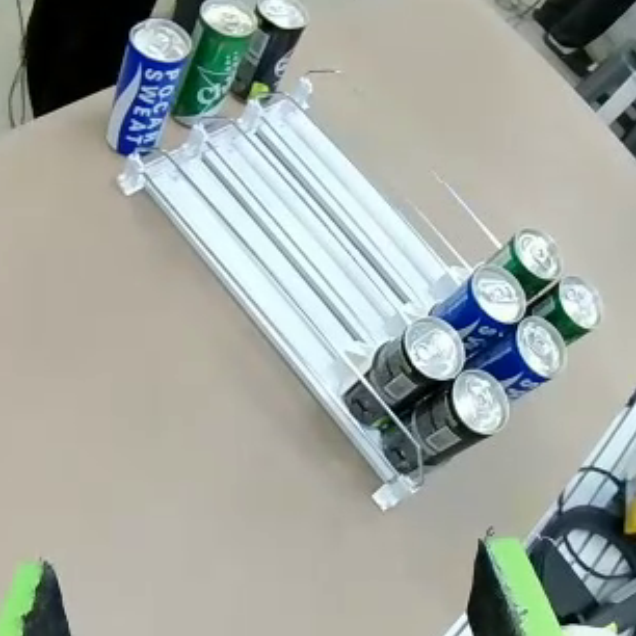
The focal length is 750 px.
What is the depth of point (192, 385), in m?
0.617
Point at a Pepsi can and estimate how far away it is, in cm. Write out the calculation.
Location: (487, 306)
Endpoints: (462, 285), (508, 334)
Size in the image = √((508 - 462)² + (334 - 285)²) = 67 px
Physical size ≈ 5.2 cm
Distance from the camera = focal length · physical size / size in the image = 750 · 5.2 / 67 = 58.2 cm
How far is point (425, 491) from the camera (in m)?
0.642
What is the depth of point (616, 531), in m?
0.860
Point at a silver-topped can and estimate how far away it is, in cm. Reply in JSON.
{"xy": [468, 410], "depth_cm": 53.3}
